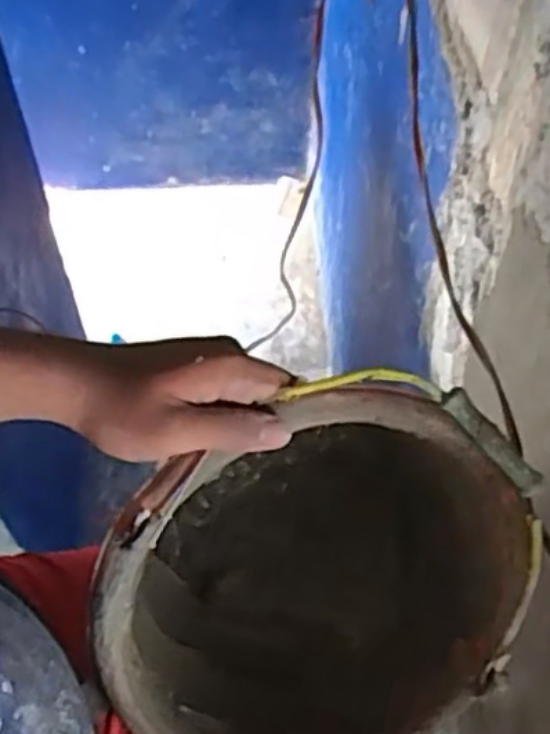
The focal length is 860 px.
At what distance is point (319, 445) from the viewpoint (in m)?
0.71

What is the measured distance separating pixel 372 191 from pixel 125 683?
152.0cm

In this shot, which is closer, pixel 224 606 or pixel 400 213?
pixel 224 606

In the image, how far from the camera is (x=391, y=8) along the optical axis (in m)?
1.61

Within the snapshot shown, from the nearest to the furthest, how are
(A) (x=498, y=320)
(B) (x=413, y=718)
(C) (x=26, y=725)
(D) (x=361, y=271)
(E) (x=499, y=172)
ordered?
(C) (x=26, y=725), (B) (x=413, y=718), (A) (x=498, y=320), (E) (x=499, y=172), (D) (x=361, y=271)

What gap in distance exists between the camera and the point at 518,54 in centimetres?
95.9

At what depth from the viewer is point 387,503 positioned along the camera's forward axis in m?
0.69

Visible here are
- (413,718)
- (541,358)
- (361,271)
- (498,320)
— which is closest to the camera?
(413,718)

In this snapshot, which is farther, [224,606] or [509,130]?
[509,130]

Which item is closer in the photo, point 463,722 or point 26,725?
point 26,725

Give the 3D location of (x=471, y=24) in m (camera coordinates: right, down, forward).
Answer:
(0.269, -0.468, 1.166)

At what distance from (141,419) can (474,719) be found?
76.9cm

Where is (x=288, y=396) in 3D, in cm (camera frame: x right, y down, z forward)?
(0.8, 1.7, 49.8)

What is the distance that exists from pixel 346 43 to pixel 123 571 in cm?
184.7

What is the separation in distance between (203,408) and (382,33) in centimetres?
144.6

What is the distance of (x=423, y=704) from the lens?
609 millimetres

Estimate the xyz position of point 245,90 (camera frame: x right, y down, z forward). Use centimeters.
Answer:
(-9.6, -90.4, 282.8)

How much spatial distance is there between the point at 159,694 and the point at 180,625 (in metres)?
0.08

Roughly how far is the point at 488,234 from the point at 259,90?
76.45 inches

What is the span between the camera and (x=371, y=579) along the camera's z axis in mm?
677

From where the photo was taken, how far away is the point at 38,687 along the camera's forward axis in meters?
0.45

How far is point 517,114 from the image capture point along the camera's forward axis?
957 millimetres

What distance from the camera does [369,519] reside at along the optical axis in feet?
2.27
